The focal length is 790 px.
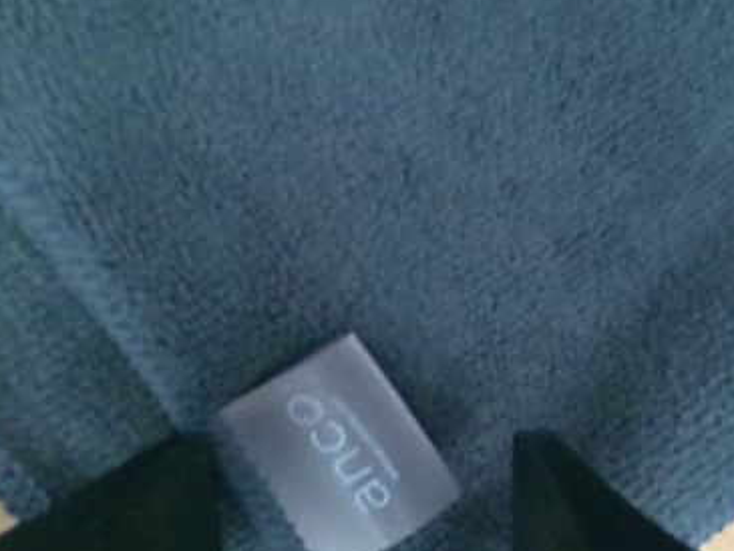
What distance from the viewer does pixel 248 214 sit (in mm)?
101

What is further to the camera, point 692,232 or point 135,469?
point 692,232

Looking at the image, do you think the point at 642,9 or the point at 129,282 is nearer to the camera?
the point at 129,282

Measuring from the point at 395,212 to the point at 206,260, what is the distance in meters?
0.025

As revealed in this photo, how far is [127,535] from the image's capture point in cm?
8.0

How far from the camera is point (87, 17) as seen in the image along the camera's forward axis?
0.094m

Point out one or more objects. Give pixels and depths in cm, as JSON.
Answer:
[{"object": "white label", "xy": [340, 451], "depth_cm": 10.2}, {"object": "towel", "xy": [594, 95], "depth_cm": 11.2}]

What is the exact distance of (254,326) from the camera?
101mm

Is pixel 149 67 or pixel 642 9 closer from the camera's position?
pixel 149 67

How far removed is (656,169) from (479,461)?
0.051 m

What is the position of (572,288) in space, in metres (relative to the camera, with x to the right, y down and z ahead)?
(0.030, 0.002, 0.113)

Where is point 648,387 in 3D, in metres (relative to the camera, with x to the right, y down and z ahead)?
(0.042, 0.017, 0.114)

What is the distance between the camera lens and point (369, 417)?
103mm

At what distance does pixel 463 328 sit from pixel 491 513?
2.7cm

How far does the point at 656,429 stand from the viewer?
0.113 meters

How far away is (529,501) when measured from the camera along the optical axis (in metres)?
0.090

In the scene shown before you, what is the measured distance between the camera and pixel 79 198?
0.311 ft

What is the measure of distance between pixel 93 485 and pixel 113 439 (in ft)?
0.037
